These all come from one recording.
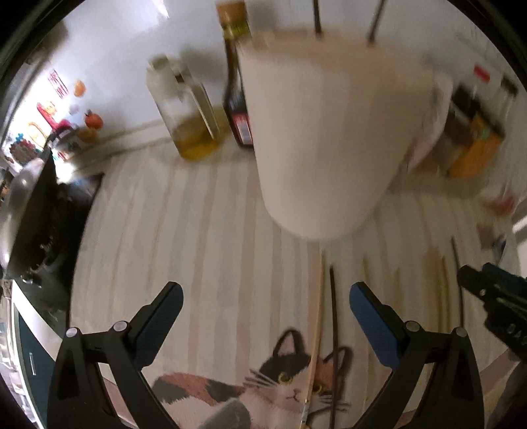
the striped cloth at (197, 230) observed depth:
26.4 centimeters
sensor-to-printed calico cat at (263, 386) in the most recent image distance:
17.7 centimeters
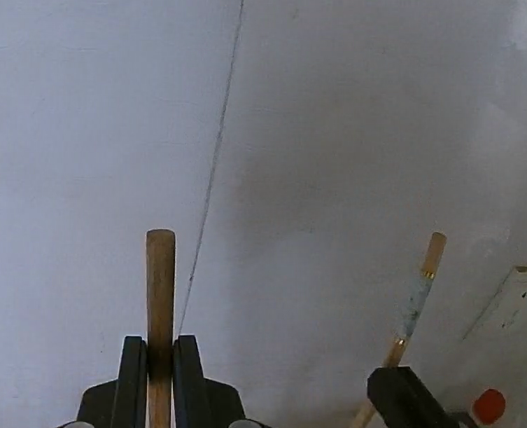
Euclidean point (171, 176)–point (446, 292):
20.9 centimeters
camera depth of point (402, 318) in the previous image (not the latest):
18.9 centimeters
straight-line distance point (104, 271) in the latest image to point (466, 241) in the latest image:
21.2 centimeters
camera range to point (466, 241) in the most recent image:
24.8 centimeters
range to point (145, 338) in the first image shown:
6.3 centimeters
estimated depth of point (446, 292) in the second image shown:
27.4 centimeters
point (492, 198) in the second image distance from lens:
23.4 centimeters
